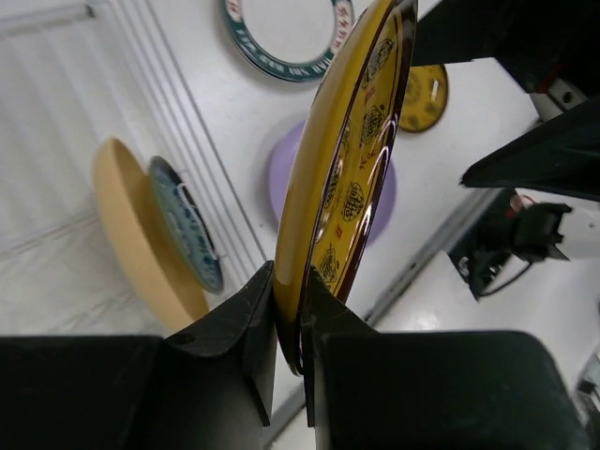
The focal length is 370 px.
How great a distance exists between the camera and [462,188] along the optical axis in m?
0.633

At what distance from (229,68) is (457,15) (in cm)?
32.2

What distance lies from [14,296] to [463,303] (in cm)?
64.2

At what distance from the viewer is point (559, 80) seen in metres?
0.201

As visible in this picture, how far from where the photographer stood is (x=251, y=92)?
467 millimetres

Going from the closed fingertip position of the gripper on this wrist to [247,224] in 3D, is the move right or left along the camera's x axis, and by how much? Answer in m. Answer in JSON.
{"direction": "left", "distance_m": 0.066}

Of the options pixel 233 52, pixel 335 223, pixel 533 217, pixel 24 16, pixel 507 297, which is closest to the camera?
pixel 335 223

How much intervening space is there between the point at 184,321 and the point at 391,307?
0.390 meters

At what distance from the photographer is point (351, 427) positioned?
3.0 cm

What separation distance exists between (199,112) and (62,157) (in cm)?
15.5

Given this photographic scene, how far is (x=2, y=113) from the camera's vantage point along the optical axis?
36.0 cm

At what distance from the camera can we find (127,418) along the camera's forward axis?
33 mm

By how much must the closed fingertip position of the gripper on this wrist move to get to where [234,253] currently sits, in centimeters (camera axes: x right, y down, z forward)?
(-8.0, 1.3, 31.7)

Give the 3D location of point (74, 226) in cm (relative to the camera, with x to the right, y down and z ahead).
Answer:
(-24.5, -0.4, 39.1)

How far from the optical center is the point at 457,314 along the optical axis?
0.638 m

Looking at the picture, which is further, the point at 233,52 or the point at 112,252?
the point at 233,52

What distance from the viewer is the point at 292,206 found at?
105mm

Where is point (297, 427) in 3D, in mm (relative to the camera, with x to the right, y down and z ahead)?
(-7, 278, 515)

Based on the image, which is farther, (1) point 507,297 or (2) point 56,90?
(1) point 507,297

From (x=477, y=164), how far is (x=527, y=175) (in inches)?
1.02

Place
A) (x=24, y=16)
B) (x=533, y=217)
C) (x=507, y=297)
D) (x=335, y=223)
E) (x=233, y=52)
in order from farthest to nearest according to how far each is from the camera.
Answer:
(x=507, y=297) > (x=533, y=217) > (x=233, y=52) > (x=24, y=16) > (x=335, y=223)

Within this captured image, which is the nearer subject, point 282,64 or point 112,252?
point 112,252

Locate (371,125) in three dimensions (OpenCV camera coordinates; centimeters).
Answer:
(3.6, -5.5, 19.1)

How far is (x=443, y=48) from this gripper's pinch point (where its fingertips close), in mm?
161

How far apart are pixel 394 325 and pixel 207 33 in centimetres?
48.8

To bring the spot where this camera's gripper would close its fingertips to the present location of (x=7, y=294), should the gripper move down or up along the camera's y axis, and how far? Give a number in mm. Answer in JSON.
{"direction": "down", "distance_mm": 49}

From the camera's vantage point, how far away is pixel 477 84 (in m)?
0.637
